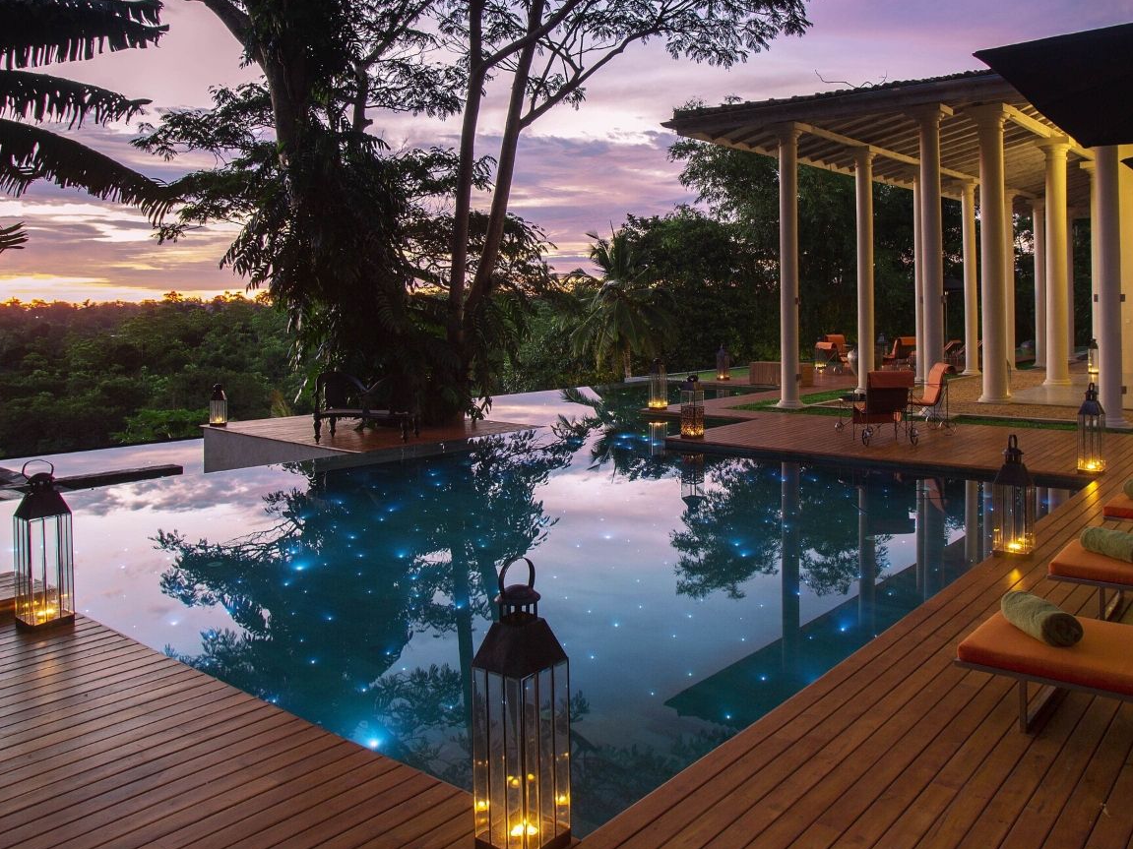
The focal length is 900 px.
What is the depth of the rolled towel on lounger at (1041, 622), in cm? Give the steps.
Edges: (1001, 597), (1079, 641)
Physical size ≈ 36.7 cm
Size in pixels = √((1079 − 1001)² + (641 − 597)²) = 90 px
Distance = focal length × physical size ÷ size in pixels = 900 × 36.7 ÷ 90 = 367.0 cm
